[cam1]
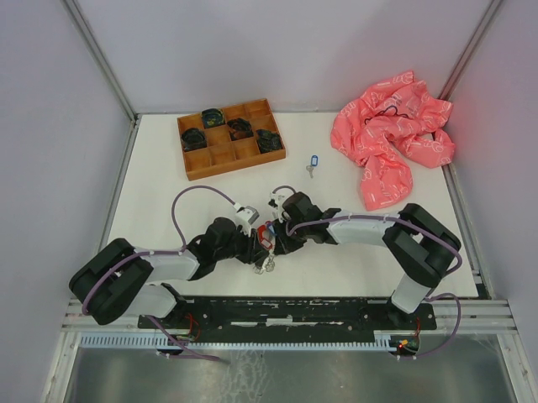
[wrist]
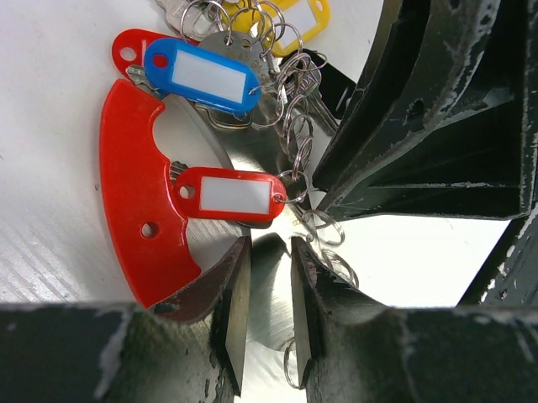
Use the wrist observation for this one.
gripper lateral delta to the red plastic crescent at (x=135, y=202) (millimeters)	left by 51
